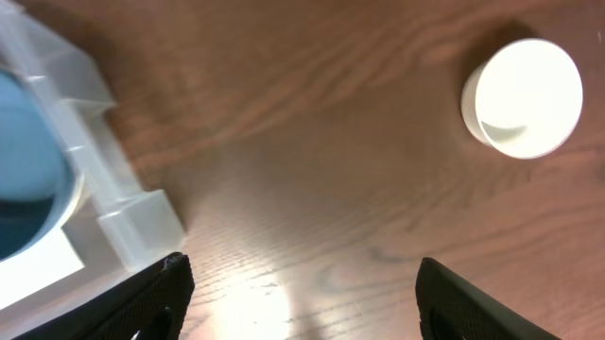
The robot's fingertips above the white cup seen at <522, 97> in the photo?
no
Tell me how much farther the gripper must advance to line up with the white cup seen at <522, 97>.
11.7 inches
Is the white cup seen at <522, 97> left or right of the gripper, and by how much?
right: 10.4 inches
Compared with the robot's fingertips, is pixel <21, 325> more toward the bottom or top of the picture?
bottom
